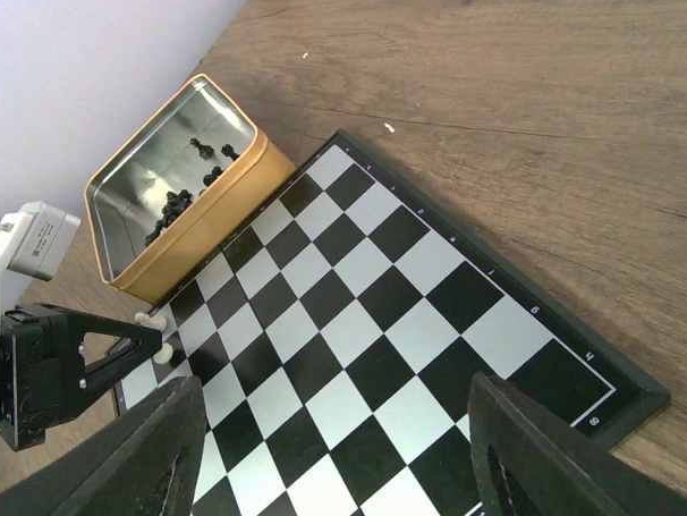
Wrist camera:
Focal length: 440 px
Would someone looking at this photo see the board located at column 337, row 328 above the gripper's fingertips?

yes

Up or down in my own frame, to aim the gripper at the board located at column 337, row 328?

down

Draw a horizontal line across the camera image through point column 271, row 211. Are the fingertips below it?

yes

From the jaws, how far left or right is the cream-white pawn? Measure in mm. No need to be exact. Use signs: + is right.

-129

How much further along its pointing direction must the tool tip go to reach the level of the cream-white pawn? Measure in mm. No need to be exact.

192

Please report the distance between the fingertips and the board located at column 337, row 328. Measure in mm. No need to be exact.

181

